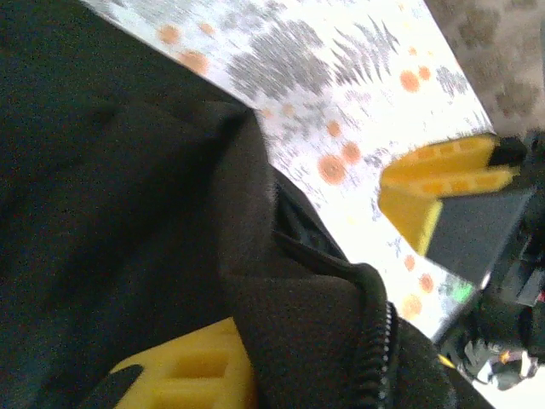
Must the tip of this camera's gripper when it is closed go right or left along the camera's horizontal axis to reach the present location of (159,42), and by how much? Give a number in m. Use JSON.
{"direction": "left", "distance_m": 0.126}

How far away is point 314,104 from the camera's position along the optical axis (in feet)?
1.384

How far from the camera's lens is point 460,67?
619 mm

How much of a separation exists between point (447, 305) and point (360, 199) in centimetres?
19.3

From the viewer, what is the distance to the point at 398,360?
0.064m

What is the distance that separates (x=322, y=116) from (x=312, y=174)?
0.081 m

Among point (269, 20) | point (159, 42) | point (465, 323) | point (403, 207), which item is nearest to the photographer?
point (403, 207)

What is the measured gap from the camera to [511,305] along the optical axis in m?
0.417

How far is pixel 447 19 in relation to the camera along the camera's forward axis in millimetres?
598

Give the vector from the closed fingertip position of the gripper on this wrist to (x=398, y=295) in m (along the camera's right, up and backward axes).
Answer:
(0.155, -0.080, -0.325)

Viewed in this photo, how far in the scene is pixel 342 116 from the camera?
437 mm

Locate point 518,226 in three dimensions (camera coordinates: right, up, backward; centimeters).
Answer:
(11.4, -1.0, -15.4)

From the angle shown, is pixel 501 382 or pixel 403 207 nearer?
pixel 403 207

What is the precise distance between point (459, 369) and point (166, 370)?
484 millimetres

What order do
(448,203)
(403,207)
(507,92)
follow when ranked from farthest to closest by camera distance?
(507,92) > (403,207) > (448,203)

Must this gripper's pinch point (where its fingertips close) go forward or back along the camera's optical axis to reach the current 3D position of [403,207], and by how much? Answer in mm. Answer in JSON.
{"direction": "forward", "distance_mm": 81}

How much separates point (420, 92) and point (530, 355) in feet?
1.247

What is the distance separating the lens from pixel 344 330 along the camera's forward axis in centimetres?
6.9

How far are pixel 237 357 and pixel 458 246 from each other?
5.45 inches

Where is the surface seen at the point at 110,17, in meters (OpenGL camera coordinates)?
(-0.169, 0.192, -0.337)

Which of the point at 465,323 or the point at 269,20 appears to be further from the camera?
the point at 465,323

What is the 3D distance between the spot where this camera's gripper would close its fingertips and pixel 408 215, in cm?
10.7

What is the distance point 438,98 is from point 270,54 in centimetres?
29.0

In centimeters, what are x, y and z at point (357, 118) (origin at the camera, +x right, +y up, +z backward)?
(11.0, 11.6, -44.6)

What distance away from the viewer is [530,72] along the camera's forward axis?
540 mm

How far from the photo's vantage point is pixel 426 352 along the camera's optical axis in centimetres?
6.6

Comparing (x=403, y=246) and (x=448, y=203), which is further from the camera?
(x=403, y=246)
